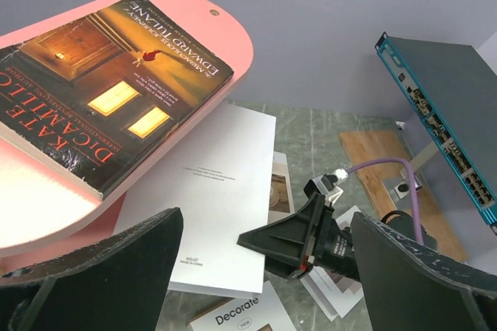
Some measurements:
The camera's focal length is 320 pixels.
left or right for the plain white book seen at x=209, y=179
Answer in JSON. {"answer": "left"}
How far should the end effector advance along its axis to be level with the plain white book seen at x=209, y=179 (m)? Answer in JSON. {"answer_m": 0.184}
